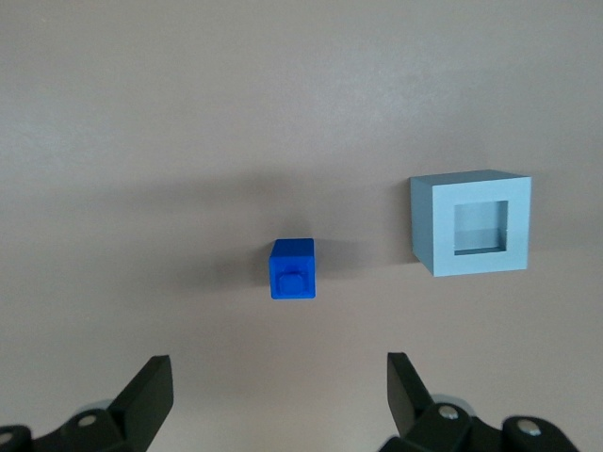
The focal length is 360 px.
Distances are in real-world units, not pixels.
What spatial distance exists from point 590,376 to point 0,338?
2.493 feet

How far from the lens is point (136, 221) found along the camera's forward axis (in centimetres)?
42.5

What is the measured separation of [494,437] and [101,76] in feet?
1.488

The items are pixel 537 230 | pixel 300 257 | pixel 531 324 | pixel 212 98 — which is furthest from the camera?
pixel 531 324

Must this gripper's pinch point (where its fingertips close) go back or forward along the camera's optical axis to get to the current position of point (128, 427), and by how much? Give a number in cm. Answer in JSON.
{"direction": "back", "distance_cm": 4.8}

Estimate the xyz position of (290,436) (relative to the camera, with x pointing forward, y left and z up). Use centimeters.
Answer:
(49.2, 2.0, -28.7)

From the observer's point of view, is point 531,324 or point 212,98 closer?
point 212,98

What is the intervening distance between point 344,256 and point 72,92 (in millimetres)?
353

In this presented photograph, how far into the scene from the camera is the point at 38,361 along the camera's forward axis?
47.0 centimetres

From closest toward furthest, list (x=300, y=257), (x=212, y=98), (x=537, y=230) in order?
(x=300, y=257) → (x=212, y=98) → (x=537, y=230)

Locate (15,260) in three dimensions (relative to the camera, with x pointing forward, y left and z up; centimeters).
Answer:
(43.8, 35.3, -4.1)

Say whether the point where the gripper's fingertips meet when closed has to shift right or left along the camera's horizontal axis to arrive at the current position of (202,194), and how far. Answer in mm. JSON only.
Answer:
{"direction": "left", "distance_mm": 109}

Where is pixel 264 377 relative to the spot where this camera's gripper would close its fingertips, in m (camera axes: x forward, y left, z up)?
(0.316, 0.044, -0.143)

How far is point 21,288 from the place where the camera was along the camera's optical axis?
17.57 inches

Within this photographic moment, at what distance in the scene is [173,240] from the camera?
43.0 cm

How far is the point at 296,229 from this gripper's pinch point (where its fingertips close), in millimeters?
275

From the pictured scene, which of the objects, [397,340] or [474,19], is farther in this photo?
[397,340]

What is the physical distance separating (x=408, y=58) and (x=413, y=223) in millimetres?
177

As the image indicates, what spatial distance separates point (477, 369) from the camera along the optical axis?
1.523 ft

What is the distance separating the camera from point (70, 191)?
0.417m

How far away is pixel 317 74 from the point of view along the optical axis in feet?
1.261

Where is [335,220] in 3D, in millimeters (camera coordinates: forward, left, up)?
(422, -35, 7)

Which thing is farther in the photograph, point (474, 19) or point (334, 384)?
point (334, 384)

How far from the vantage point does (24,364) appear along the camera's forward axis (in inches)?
18.55

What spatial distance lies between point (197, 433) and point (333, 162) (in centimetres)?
40.7

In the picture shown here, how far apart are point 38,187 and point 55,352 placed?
0.215 metres

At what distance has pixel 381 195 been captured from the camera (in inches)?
16.31
